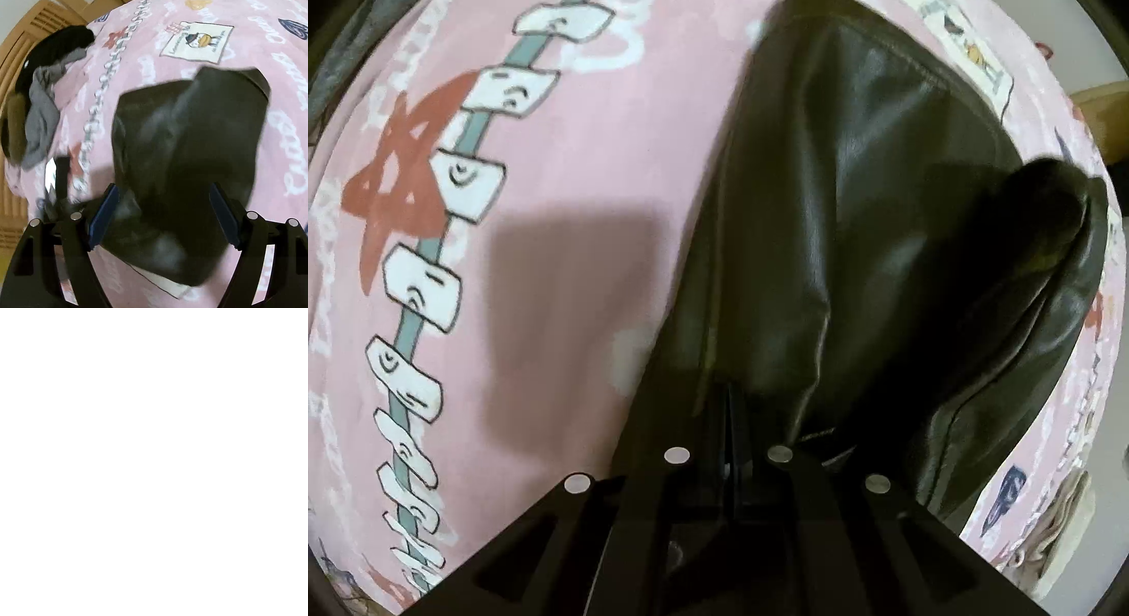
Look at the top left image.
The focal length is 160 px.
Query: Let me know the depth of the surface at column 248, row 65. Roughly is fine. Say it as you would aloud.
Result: eleven inches
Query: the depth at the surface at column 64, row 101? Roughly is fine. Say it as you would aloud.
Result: twenty-one inches
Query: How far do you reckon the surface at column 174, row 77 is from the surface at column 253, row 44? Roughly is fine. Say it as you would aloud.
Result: ten inches
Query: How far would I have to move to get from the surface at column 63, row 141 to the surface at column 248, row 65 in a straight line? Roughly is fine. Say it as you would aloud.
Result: twenty-six inches
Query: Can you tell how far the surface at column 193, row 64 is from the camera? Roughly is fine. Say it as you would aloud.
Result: thirteen inches
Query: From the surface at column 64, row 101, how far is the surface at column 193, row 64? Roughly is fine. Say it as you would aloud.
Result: twenty inches
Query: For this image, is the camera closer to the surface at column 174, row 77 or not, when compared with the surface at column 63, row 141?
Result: yes
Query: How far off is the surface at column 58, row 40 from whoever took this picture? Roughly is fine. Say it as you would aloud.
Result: twenty inches
